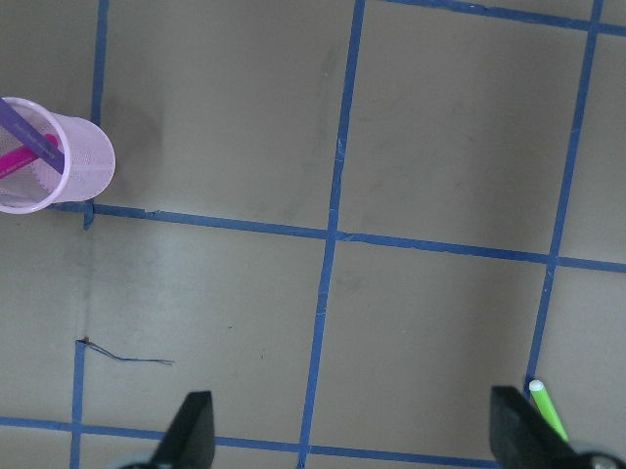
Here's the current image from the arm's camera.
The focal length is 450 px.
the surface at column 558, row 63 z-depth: 45.6 cm
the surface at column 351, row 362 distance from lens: 49.2 cm
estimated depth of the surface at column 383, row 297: 48.3 cm
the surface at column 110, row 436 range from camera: 49.0 cm
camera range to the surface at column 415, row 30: 44.7 cm
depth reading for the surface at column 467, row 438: 51.0 cm
